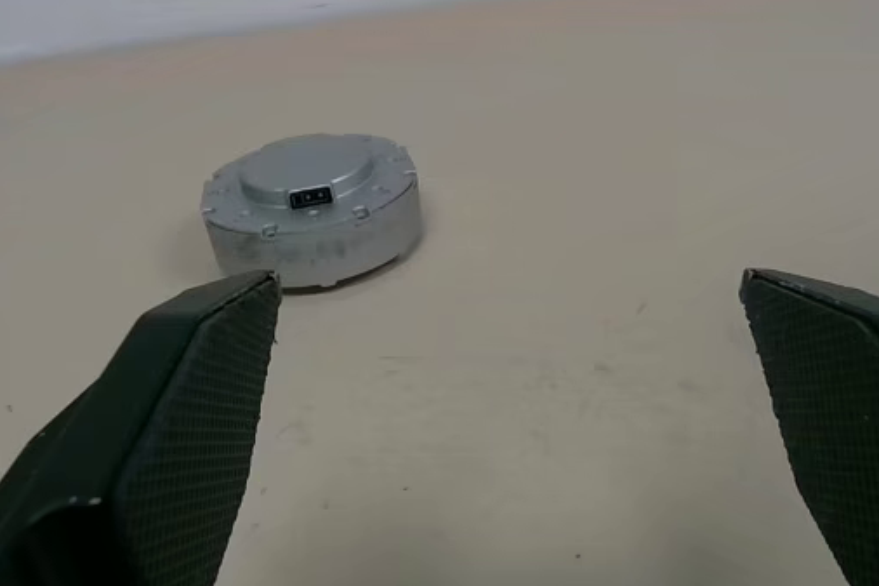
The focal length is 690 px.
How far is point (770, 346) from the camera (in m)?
0.10
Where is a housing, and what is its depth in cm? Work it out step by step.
Position in the image: (317, 233)
Endpoints: (203, 223), (419, 200)
Size in pixels = √((419 - 203)² + (223 - 200)²) = 217 px
True size ≈ 7.8 cm
Depth = focal length × true size / size in pixels = 690 × 7.8 / 217 = 24.8 cm
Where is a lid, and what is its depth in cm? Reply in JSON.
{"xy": [310, 169], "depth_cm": 25.4}
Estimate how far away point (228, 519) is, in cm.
8.0
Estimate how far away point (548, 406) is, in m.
0.20
